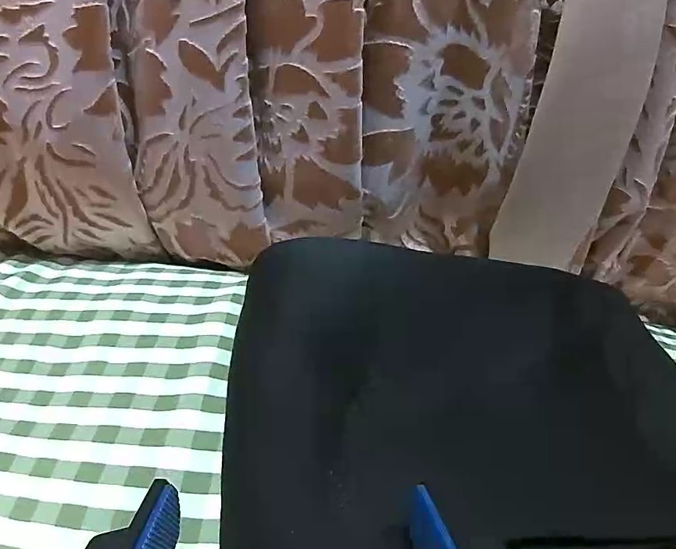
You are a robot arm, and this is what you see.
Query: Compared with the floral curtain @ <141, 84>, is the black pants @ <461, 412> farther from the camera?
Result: no
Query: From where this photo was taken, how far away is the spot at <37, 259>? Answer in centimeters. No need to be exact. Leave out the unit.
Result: 41
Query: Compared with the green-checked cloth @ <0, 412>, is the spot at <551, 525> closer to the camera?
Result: yes
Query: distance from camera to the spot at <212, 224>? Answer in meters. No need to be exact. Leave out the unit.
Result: 0.39
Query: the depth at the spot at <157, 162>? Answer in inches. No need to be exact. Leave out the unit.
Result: 14
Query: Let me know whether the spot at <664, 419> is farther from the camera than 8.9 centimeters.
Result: yes
